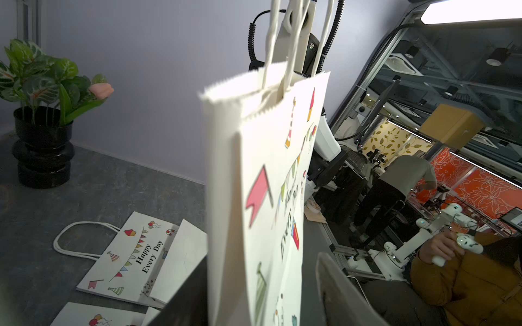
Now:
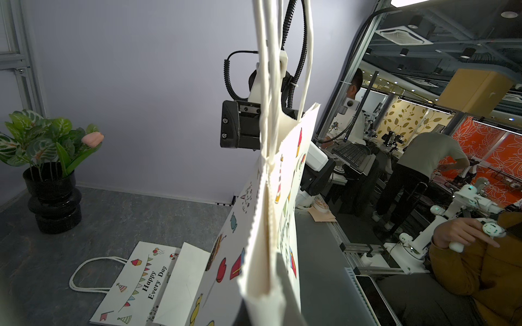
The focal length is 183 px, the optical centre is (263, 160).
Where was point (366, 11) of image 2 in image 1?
[392, 23]
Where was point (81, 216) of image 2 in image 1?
[69, 174]
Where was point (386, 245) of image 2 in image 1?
[370, 252]
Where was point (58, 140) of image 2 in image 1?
[61, 82]
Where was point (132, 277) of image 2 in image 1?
[125, 247]
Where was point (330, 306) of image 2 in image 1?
[320, 302]
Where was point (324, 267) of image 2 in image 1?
[315, 264]
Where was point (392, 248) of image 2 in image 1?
[376, 255]
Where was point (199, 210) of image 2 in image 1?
[196, 190]
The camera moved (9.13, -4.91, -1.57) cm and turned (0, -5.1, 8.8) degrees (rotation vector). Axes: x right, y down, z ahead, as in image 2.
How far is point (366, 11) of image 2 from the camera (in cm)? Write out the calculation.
Same point in image 1: (392, 23)
Lens distortion: small, but non-square pixels can throw off triangulation
Depth ≈ 63.9 cm
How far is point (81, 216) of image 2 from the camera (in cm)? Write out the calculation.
Same point in image 1: (69, 174)
Lens distortion: small
With the camera's turn undone = (69, 174) rotated by (0, 5.1, -8.8) degrees = (105, 199)
Shift in x = 105 - 81 = 24 px
Pixels from centre = 105 - 263 = -158 px
Depth = (focal length * move right - pixels from centre * move ahead) / shift = (183 * 9.13 - (-158) * (-1.57)) / 24 = (1670.79 - 248.06) / 24 = 1422.73 / 24 = 59.3 cm
